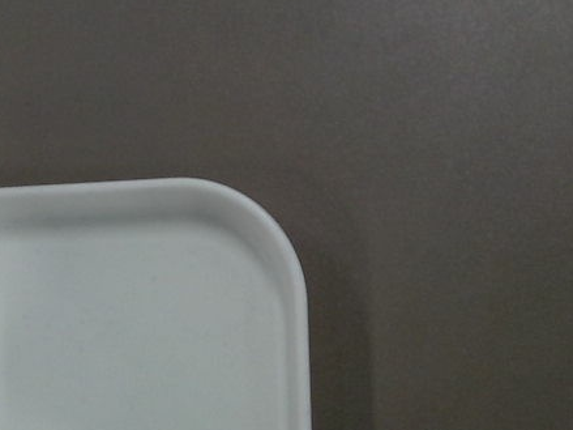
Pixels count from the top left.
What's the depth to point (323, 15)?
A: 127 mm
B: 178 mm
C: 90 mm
B
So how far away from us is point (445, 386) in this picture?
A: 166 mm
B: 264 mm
A
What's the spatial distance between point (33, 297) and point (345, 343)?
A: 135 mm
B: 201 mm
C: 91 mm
C
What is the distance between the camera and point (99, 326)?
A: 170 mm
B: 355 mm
A
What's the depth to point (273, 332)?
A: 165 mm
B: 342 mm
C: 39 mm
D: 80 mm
A
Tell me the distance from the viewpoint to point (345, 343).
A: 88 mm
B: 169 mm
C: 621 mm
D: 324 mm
B
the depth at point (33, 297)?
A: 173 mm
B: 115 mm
A
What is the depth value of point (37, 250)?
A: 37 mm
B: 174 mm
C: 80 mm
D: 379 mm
B
